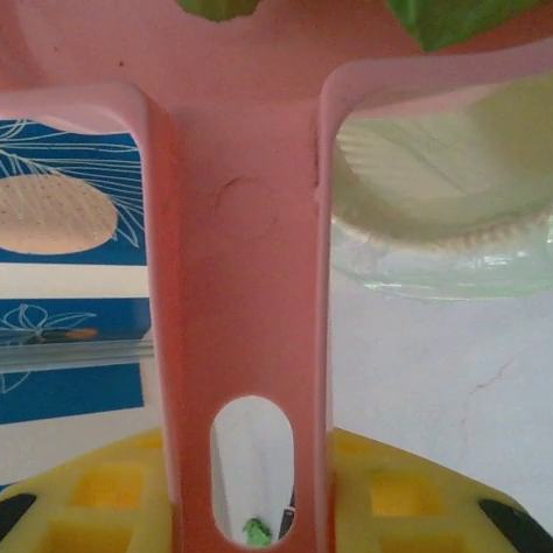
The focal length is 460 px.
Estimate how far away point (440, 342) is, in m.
0.462
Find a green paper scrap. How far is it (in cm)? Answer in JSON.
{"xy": [258, 533], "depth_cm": 76.3}
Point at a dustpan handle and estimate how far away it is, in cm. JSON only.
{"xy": [237, 203], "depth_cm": 7.1}
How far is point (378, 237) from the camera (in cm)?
12.1
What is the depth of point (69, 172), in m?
0.450
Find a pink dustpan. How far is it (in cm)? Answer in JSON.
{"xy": [235, 107], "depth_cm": 6.9}
